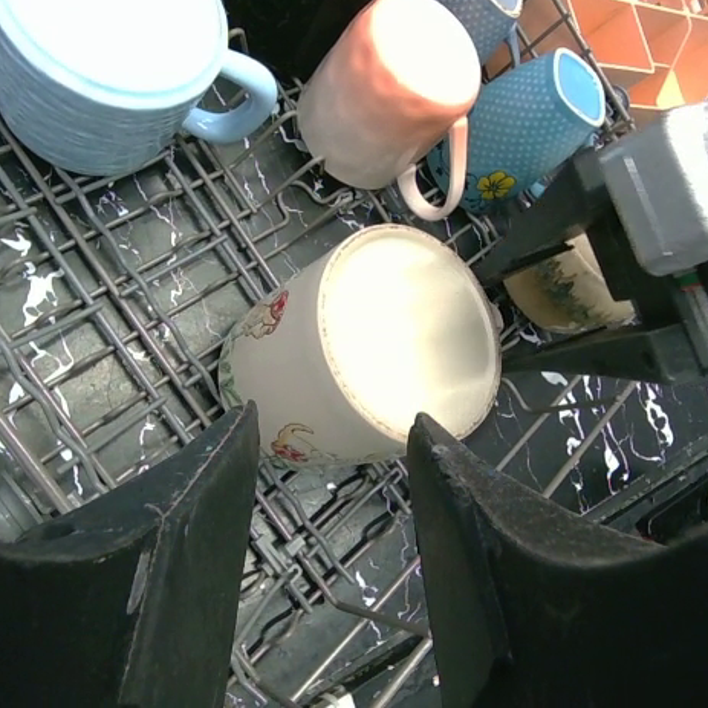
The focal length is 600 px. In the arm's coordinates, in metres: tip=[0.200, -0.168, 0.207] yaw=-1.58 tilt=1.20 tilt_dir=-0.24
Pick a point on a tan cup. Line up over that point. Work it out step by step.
Tan cup: at (398, 81)
Where the gripper would land: (152, 466)
Offset right in the picture ~ 0.089 m
Offset up in the picture ~ 0.200 m
Picture right, in the arm's axes = (cos(yaw), sin(yaw)) = (cos(-1.58), sin(-1.58)) = (-0.009, -1.000)
Picture up, in the arm's axes = (-sin(yaw), cos(yaw)) = (1.000, -0.009)
Move = offset right * picture right + offset up * picture up = 0.089 * (-0.009, -1.000) + 0.200 * (1.000, -0.009) = (0.199, -0.091) m
New position = tip + move = (0.200, -0.168) + (0.199, -0.091) = (0.399, -0.259) m
Distance to move = sqrt(0.199**2 + (-0.091)**2) = 0.219 m
Lined up to begin with (within 0.02 m)? 0.219 >= 0.02, so no
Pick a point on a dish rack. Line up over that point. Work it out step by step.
Dish rack: at (75, 302)
Where the gripper would land: (152, 466)
Offset right in the picture ~ -0.047 m
Offset up in the picture ~ 0.082 m
Picture right, in the arm's axes = (cos(yaw), sin(yaw)) = (cos(-1.58), sin(-1.58)) = (-0.009, -1.000)
Picture up, in the arm's axes = (-sin(yaw), cos(yaw)) = (1.000, -0.009)
Move = offset right * picture right + offset up * picture up = -0.047 * (-0.009, -1.000) + 0.082 * (1.000, -0.009) = (0.082, 0.046) m
New position = tip + move = (0.200, -0.168) + (0.082, 0.046) = (0.282, -0.122) m
Distance to move = sqrt(0.082**2 + 0.046**2) = 0.094 m
Lined up to begin with (within 0.02 m)? 0.094 >= 0.02, so no
